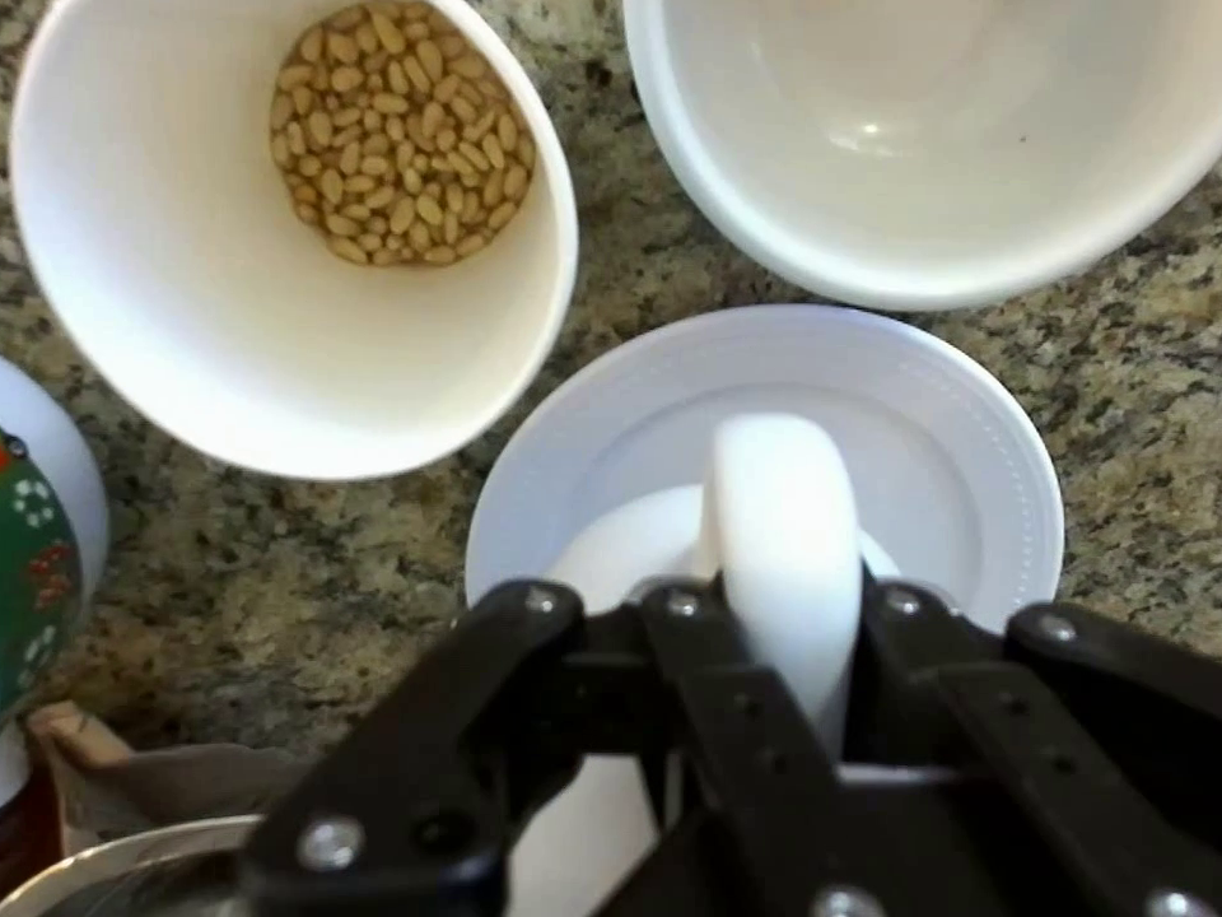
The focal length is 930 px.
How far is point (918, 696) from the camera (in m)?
0.110
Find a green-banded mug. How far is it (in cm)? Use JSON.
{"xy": [3, 521], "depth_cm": 21.7}
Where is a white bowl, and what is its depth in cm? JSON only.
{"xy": [868, 215], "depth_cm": 21.7}
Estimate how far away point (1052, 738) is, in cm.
9.4
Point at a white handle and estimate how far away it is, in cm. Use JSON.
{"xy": [787, 497], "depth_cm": 14.0}
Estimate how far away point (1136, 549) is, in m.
0.309
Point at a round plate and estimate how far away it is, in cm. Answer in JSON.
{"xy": [970, 470], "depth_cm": 28.1}
